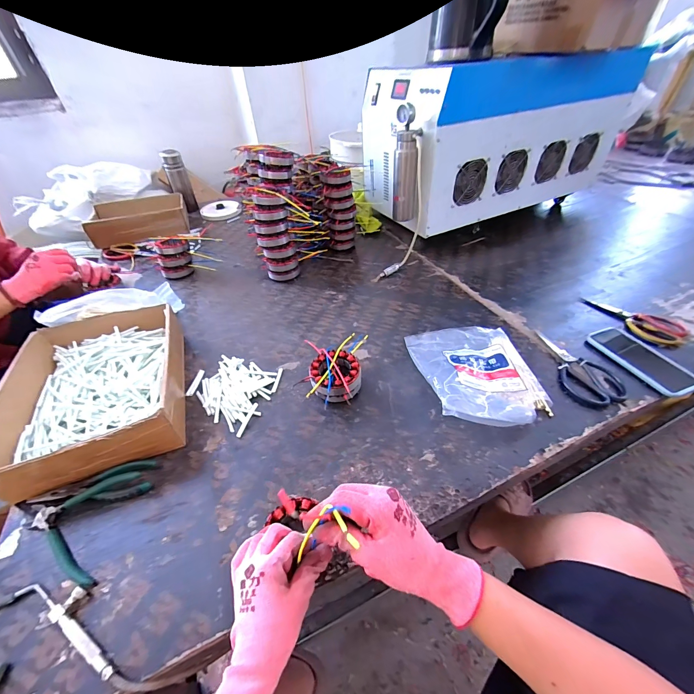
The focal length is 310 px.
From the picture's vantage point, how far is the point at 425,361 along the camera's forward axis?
23.03 inches

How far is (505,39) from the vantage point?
79.2cm

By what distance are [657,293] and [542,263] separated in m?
0.257

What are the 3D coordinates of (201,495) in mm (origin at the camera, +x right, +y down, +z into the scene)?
(-204, 208, 436)

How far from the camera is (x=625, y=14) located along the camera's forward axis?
709 millimetres

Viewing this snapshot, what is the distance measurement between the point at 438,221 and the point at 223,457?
82.0cm

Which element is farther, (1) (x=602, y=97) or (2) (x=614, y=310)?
(1) (x=602, y=97)

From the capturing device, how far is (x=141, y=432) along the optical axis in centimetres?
44.1

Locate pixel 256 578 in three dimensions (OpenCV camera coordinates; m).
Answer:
(-0.088, 0.224, 0.301)

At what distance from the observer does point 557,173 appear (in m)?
1.006

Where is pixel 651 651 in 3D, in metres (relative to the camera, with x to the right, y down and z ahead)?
(0.289, 0.289, 0.294)

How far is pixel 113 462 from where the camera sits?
17.88 inches

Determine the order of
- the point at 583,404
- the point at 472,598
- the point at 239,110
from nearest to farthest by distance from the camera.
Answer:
the point at 472,598 < the point at 583,404 < the point at 239,110

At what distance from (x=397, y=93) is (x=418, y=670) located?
139.6 centimetres

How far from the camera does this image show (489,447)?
1.548 feet

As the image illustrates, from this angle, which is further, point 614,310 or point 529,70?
point 529,70

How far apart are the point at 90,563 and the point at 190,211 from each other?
4.055ft

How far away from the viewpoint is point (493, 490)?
0.432 meters

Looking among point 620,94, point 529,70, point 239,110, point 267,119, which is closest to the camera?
point 529,70

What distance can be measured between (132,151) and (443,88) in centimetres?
163.7

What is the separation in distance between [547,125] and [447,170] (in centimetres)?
33.2

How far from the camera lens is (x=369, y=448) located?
0.482m

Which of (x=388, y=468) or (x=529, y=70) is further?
(x=529, y=70)
